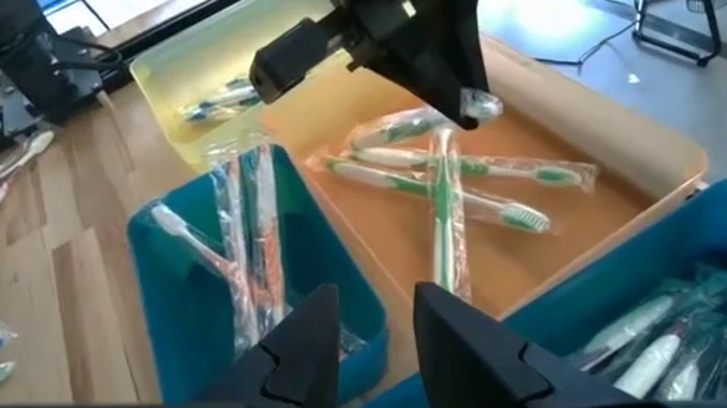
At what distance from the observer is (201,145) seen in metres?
0.383

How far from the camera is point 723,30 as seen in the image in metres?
1.675

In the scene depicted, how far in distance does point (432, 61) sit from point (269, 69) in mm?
91

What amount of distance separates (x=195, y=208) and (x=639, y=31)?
6.151ft

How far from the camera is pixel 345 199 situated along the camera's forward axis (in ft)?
1.283

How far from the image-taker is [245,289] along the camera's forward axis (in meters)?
0.299

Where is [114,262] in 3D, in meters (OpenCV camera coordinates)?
(-0.218, 0.051, 0.403)

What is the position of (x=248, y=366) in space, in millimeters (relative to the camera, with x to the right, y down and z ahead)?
(-16, 23, 65)

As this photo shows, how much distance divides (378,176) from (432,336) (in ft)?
0.995

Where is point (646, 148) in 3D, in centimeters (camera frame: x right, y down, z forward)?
(17.9, -3.5, 31.1)

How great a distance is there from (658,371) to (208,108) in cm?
44.0

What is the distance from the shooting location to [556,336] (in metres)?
0.266

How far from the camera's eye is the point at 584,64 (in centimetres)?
171.8

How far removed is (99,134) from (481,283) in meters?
0.457

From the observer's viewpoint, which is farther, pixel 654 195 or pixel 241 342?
pixel 654 195

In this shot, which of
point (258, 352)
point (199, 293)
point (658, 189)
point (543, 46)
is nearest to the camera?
point (258, 352)

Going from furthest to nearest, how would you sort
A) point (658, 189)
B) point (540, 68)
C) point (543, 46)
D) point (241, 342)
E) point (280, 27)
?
point (543, 46)
point (280, 27)
point (540, 68)
point (658, 189)
point (241, 342)

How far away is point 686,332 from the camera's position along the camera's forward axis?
0.264 metres

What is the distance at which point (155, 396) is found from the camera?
315mm

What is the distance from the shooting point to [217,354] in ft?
1.027

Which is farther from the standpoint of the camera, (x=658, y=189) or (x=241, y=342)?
(x=658, y=189)

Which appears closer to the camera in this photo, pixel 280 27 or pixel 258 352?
pixel 258 352

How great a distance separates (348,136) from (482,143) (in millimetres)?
117
